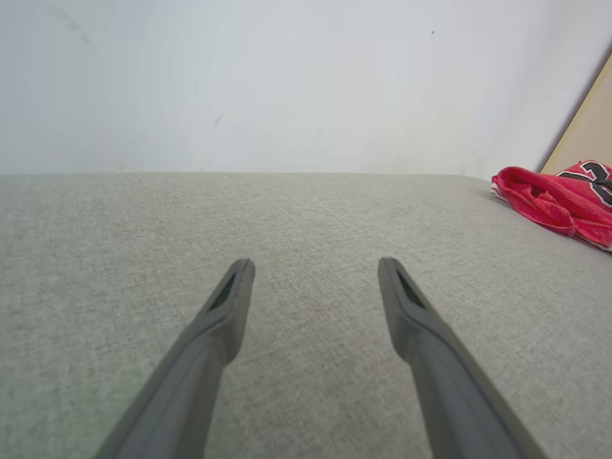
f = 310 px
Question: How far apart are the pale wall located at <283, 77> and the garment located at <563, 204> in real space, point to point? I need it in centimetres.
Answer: 39.5 cm

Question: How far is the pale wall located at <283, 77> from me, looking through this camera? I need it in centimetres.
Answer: 46.7 cm

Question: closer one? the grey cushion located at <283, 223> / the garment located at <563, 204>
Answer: The grey cushion

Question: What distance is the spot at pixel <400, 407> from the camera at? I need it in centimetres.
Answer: 9.6 cm

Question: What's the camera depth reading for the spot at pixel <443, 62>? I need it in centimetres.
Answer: 62.6 cm

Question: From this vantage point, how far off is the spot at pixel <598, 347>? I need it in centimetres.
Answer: 15.2 cm

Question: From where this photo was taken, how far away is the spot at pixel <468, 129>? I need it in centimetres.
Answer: 79.4 cm

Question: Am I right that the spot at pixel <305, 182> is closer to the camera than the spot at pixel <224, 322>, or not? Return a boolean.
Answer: False

